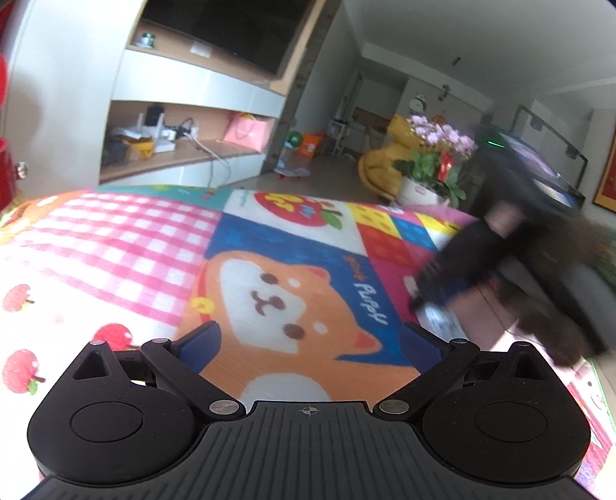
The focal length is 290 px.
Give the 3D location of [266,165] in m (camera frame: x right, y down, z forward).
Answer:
(-0.381, -0.799, 2.515)

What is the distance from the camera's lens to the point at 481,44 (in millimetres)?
2539

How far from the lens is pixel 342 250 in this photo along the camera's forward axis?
37.1cm

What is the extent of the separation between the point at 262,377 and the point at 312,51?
2790 mm

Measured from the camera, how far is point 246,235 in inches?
12.34

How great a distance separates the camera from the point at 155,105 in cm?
128.3

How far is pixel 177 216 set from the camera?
0.939 ft

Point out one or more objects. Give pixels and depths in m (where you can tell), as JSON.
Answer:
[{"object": "white block", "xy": [438, 320]}, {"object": "mat", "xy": [115, 246], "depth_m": 0.206}, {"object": "fuzzy brown sleeve", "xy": [559, 334]}]

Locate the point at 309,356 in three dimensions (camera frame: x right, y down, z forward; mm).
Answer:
(0, 72, 194)

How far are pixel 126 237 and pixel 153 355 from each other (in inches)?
7.45

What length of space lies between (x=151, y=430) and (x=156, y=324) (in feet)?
0.442

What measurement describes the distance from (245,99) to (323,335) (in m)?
1.835

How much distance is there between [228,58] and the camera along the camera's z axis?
1.443 metres

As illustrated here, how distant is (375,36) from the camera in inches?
155.61

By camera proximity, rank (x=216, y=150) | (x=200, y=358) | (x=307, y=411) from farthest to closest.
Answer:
1. (x=216, y=150)
2. (x=200, y=358)
3. (x=307, y=411)

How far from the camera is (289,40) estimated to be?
5.974 ft

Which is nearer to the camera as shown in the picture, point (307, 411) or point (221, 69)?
point (307, 411)

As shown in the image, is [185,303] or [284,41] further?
[284,41]
